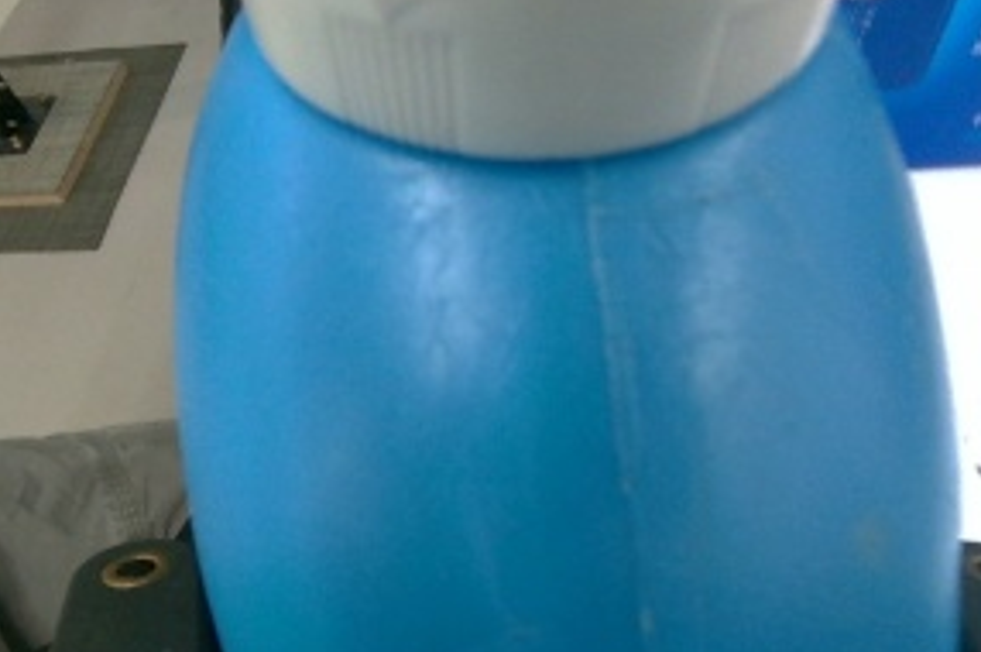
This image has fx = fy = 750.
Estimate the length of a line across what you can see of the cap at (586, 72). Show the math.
Physical size ≈ 3.7 cm
Endpoints: (279, 72), (794, 72)
Apparent size = 794 − 279 = 515 px
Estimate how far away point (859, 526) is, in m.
0.056
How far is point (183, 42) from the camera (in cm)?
167.4
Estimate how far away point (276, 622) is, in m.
0.060
